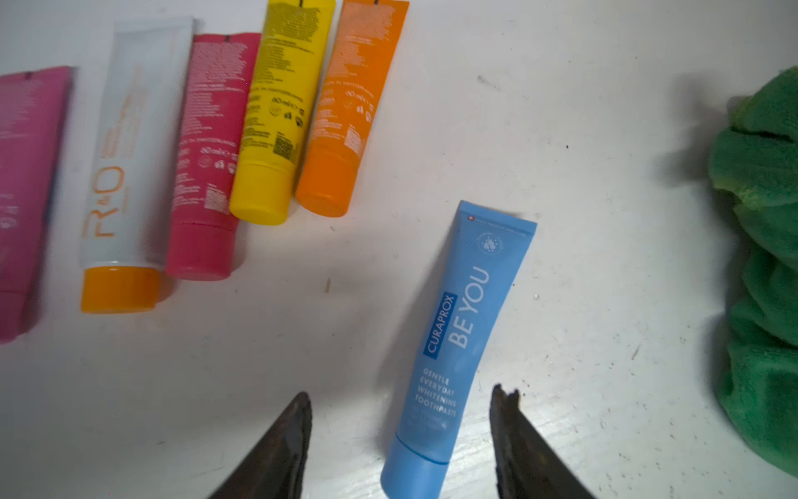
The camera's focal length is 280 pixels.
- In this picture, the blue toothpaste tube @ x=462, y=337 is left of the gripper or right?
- Right.
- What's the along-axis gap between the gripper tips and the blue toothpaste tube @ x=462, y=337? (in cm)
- 4.5 cm.
